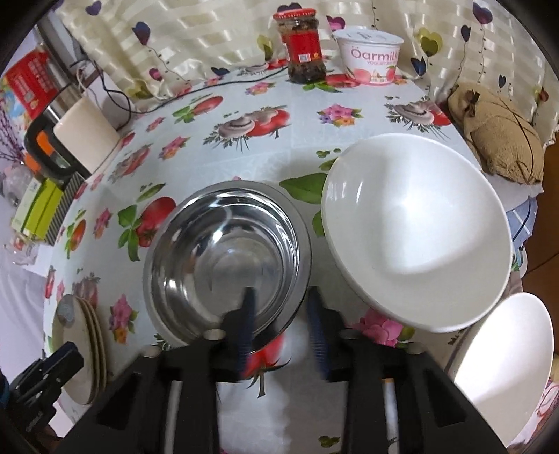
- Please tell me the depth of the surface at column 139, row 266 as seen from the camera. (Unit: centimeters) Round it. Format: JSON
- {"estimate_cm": 20}
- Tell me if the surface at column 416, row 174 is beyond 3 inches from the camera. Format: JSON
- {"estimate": true}
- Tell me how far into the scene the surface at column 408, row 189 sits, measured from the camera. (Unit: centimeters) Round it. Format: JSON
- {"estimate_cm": 11}
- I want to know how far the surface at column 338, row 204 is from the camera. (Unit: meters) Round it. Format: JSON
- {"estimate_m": 0.10}
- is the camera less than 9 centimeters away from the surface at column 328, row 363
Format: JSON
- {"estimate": true}
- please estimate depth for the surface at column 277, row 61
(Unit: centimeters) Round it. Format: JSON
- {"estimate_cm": 36}
